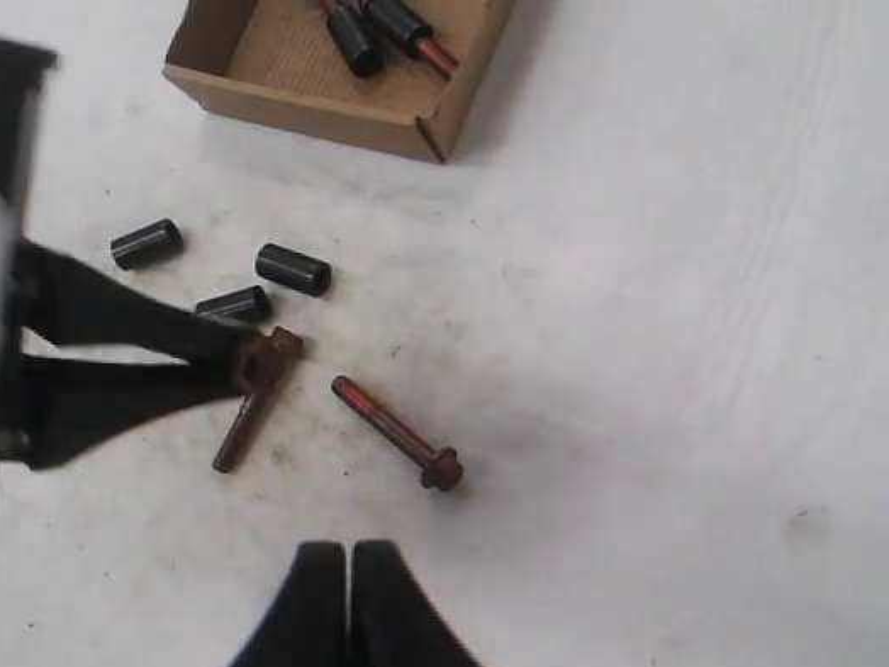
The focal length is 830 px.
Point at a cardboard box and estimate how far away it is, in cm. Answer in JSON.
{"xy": [314, 106], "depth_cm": 38.4}
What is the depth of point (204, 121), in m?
0.459
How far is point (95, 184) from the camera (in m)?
0.477
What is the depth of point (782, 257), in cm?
32.8
